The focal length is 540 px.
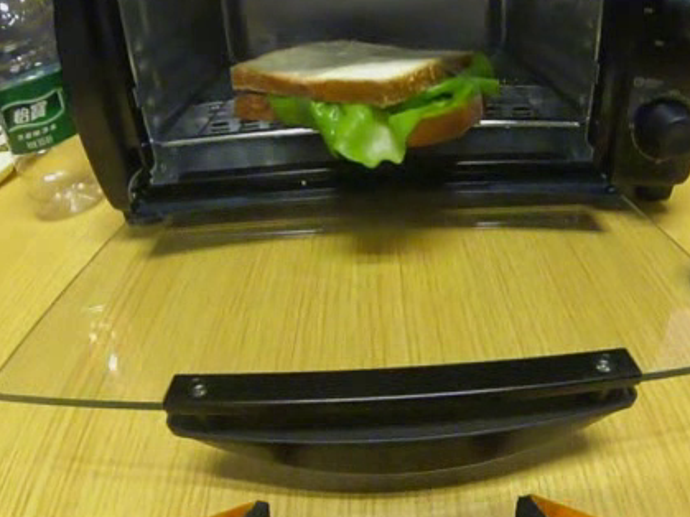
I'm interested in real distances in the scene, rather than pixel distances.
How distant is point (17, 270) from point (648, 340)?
352 millimetres

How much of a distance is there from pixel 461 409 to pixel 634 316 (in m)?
0.117

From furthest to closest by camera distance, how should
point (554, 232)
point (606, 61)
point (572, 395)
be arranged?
point (554, 232), point (606, 61), point (572, 395)

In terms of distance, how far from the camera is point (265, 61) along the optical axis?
0.941 feet

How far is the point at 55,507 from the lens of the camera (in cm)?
15.3

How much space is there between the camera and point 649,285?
22.0cm

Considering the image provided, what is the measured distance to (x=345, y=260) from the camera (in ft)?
0.858

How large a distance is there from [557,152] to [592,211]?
4.5 cm

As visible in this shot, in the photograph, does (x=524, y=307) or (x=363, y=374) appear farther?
(x=524, y=307)

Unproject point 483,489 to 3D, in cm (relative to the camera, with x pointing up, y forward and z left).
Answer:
(-8.4, 15.0, -4.3)

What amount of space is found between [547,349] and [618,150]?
0.430ft

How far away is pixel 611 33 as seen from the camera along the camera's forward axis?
0.680 feet

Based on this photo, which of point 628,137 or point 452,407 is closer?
point 452,407

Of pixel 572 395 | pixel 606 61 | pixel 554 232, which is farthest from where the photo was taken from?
pixel 554 232

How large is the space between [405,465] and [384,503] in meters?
0.021

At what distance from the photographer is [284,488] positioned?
0.521 ft

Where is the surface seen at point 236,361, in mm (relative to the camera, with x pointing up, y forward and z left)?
(-48, 212, 46)

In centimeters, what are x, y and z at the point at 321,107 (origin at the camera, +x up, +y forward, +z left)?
(8.5, 25.3, 1.3)

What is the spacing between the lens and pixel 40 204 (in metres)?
0.329

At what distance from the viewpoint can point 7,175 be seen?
0.407 metres

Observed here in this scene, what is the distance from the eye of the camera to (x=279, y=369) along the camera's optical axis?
206mm

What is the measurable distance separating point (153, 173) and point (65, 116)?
3.55 inches

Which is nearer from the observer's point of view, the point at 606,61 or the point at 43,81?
the point at 606,61
